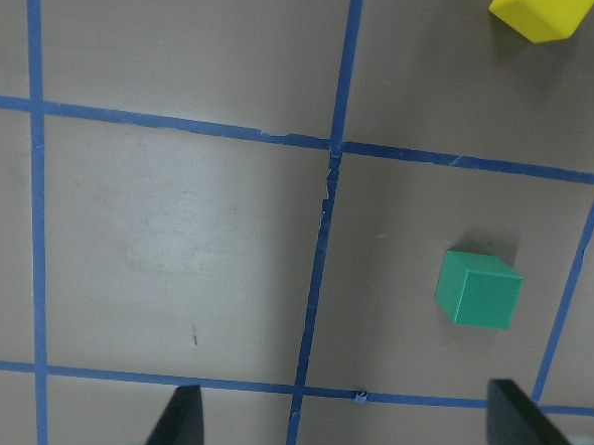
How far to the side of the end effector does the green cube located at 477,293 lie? Approximately 12.7 cm to the right.
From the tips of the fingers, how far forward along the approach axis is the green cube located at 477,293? Looks like 22.1 cm.
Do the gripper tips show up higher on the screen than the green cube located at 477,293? No.
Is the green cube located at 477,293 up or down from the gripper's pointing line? It's down in the gripper's frame.
